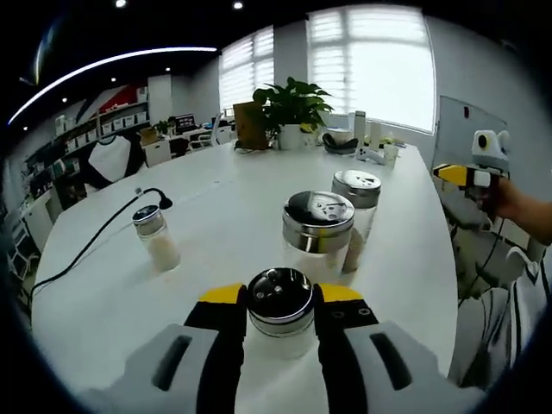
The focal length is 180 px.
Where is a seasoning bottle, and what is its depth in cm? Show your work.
Position in the image: (316, 217)
Endpoints: (284, 236), (350, 236)
Span in pixels = 350 − 284 = 66 px
Physical span ≈ 4.7 cm
Distance = focal length × physical span ÷ span in pixels = 180 × 4.7 ÷ 66 = 12.8 cm
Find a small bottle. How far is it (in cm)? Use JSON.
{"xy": [150, 224], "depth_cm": 18.3}
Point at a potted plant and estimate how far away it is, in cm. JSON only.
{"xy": [291, 108], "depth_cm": 74.4}
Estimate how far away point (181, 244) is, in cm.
26.8
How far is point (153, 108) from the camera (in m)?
3.260
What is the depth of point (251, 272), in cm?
22.4
